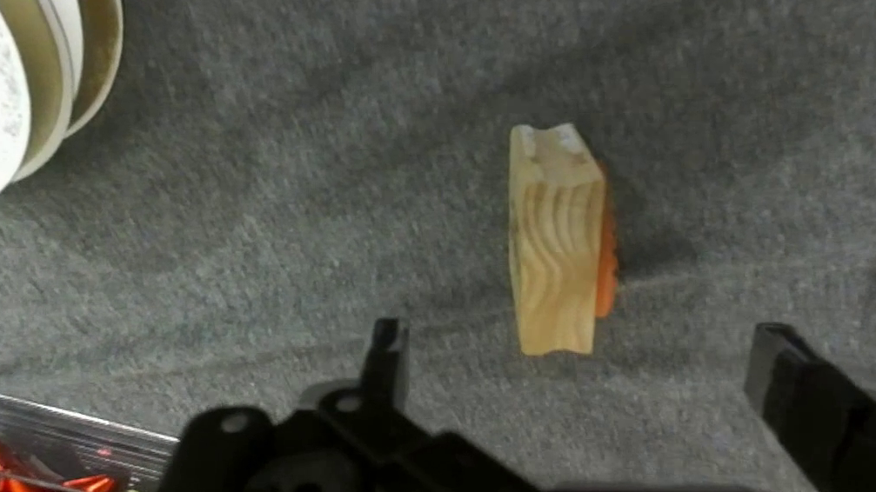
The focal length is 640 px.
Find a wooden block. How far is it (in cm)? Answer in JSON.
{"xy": [557, 255], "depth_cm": 17.5}
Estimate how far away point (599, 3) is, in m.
0.181
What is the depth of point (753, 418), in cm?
25.0
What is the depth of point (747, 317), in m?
0.228
